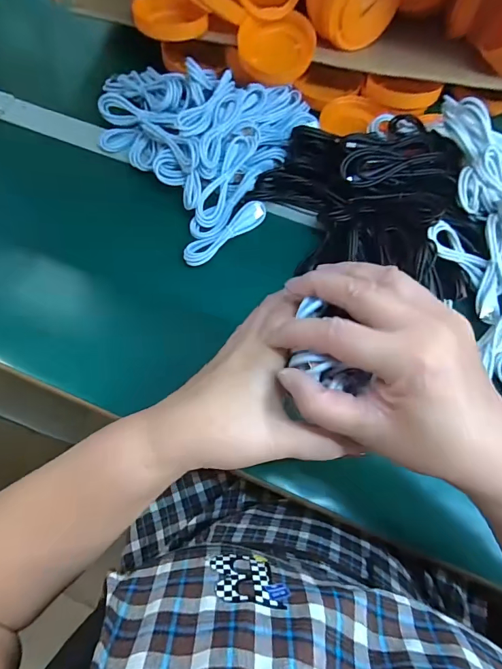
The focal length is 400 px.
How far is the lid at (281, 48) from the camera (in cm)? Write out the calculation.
Edge pixels: (237, 48), (316, 48)
Actual span: about 10.2 cm
Span in pixels = 316 - 237 = 79 px
Depth = focal length * actual span / span in pixels = 400 * 10.2 / 79 = 51.6 cm
